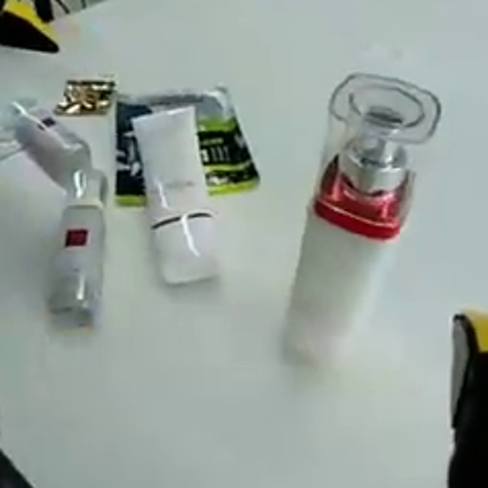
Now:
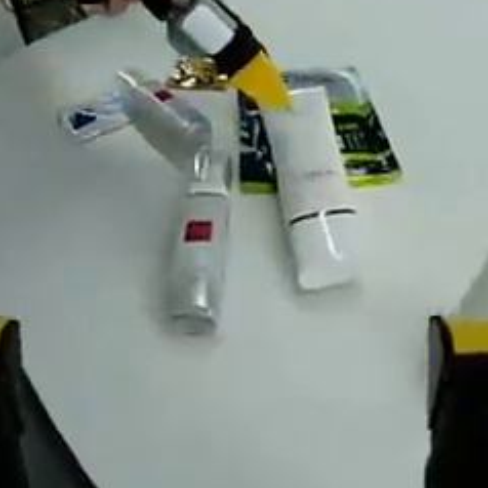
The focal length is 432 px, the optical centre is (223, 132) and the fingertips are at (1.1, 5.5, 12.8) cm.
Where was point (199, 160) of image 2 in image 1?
[79, 178]
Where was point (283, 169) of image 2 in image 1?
[150, 181]
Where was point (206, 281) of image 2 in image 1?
[84, 281]
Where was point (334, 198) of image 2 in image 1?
[193, 204]
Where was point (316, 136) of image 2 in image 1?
[181, 151]
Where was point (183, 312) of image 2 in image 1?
[65, 307]
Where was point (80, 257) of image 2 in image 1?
out of view
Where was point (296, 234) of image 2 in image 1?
[160, 237]
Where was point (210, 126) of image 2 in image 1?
[88, 147]
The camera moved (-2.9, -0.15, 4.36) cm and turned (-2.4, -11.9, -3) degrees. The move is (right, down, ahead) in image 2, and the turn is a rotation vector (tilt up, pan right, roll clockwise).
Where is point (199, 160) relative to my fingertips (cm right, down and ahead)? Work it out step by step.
Match in image 1: (79, 178)
Lens distortion: too large to triangulate
Depth by eye: about 31.9 cm
Right of the camera = (x - centre x) * depth / focal length = (199 - 223) * 31.9 / 432 = -1.8 cm
Down from the camera = (y - centre y) * depth / focal length = (160 - 132) * 31.9 / 432 = 2.1 cm
Offset = (right, down, depth) - fingertips = (-1.8, 2.1, 31.9) - (1.1, 5.5, 12.8) = (-2.9, -3.4, 19.1) cm
If I closed now, would that point be between the fingertips? no
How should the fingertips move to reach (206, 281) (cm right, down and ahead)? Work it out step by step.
Match in image 1: (84, 281)
Lens distortion: too large to triangulate
Depth by eye: about 21.4 cm
Right of the camera: about -0.9 cm
Down from the camera: about 7.7 cm
Offset = (right, down, depth) - fingertips = (-0.9, 7.7, 21.4) - (1.1, 5.5, 12.8) = (-2.0, 2.2, 8.6) cm
If I closed now, would that point be between the fingertips? no
